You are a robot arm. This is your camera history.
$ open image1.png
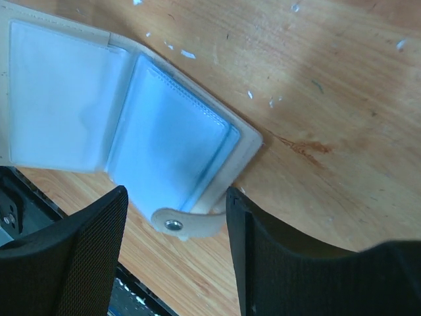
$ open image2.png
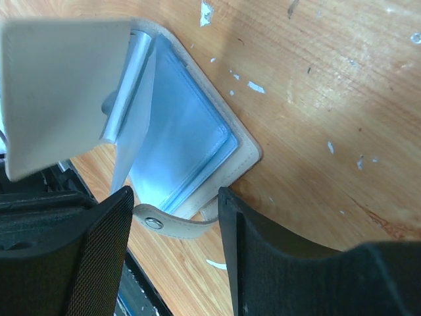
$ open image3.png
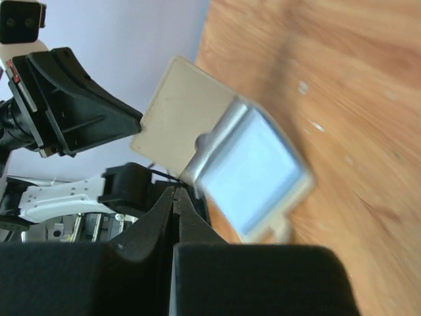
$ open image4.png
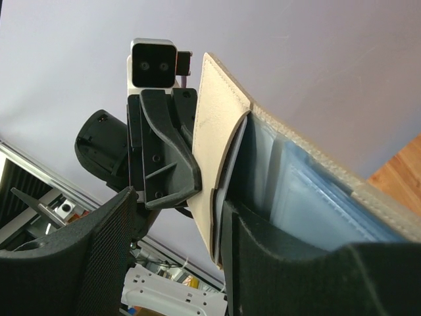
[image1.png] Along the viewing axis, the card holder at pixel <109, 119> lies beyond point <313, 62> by 5.4 centimetres.
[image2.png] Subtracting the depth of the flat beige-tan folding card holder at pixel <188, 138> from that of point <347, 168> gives -4.6 centimetres.
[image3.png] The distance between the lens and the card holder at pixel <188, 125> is 25.3 centimetres.
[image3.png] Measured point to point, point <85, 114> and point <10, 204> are 36.6 centimetres apart.
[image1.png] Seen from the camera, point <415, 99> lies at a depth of 10.9 centimetres.
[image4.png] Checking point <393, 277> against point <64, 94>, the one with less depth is point <393, 277>.
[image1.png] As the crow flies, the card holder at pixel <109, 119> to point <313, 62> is 12.0 centimetres.
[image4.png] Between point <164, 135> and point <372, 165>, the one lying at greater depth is point <372, 165>.
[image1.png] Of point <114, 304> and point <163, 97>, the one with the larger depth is point <114, 304>.
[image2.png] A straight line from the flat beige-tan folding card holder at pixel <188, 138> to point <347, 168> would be 7.8 centimetres long.
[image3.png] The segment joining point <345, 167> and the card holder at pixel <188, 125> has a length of 13.2 centimetres.
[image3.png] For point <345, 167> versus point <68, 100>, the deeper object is point <68, 100>.
